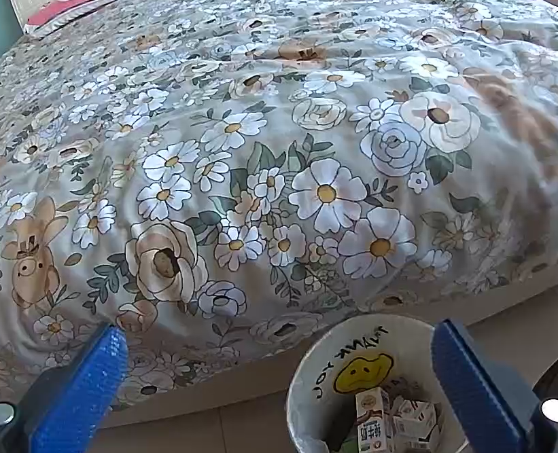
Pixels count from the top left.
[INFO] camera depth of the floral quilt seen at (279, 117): 47.8 cm
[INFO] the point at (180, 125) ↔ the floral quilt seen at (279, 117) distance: 15.2 cm
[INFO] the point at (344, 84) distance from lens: 50.3 cm
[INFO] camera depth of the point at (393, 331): 57.5 cm
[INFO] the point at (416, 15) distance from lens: 65.3 cm
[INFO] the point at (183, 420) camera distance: 80.3 cm
